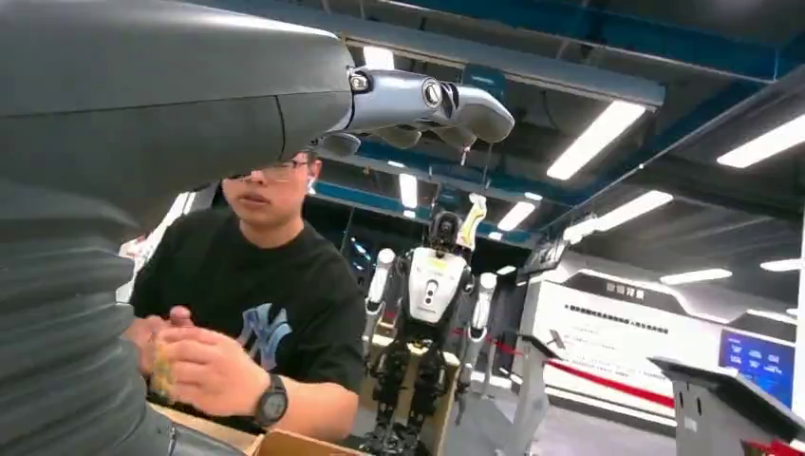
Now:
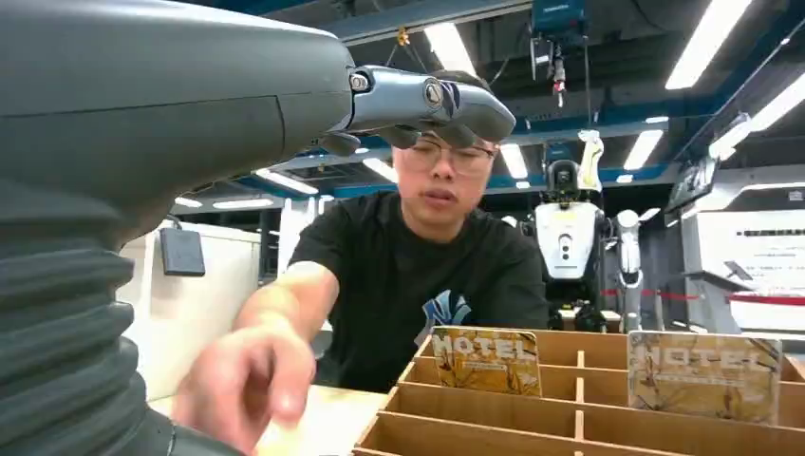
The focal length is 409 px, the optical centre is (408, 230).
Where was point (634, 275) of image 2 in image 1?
[480, 330]
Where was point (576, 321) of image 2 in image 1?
[421, 361]
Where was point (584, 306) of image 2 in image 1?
[431, 348]
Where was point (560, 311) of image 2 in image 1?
[410, 347]
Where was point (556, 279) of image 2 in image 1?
[415, 319]
